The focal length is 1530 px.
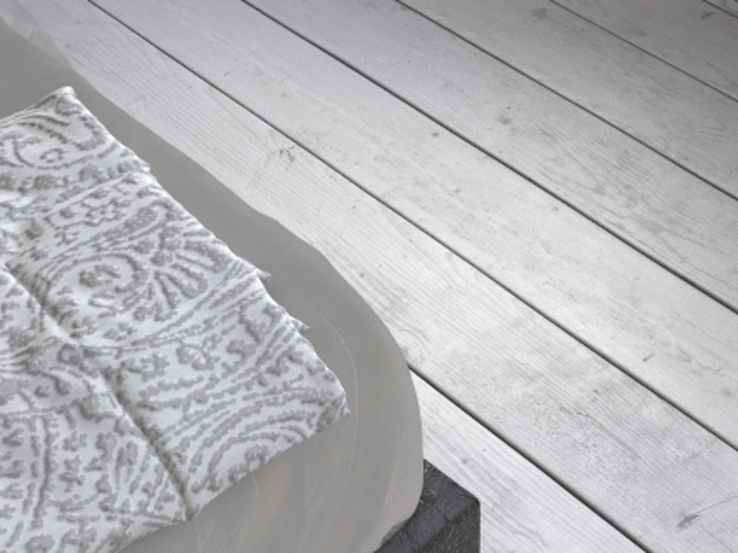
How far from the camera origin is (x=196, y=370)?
3.46ft

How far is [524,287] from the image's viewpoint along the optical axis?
1.91m

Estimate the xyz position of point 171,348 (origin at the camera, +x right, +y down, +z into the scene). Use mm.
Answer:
(-132, 47, 1056)

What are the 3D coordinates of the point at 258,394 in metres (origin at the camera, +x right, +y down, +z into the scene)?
(-0.07, 0.08, 1.06)

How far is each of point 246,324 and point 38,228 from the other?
0.57ft

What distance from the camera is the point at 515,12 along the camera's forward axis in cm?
235

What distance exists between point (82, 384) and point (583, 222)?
3.55 feet

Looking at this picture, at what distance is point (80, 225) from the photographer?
3.69 ft

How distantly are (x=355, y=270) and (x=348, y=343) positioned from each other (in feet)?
2.65

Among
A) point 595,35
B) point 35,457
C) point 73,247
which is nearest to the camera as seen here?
point 35,457

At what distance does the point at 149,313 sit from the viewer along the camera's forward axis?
1.07m

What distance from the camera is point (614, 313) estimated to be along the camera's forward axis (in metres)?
1.87

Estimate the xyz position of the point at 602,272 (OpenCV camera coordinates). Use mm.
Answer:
(294, -5, 1927)

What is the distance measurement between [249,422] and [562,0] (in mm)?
1479

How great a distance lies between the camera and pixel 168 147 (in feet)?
4.32

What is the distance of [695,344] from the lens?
1831 mm

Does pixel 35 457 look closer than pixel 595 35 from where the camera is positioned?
Yes

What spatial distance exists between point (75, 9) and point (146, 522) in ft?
5.07

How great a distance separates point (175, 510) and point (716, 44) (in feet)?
4.93

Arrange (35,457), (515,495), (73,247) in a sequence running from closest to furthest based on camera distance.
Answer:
(35,457) → (73,247) → (515,495)

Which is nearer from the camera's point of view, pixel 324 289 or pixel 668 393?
pixel 324 289

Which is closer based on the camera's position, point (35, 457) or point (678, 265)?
point (35, 457)

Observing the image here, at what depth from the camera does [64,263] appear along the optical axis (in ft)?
3.59
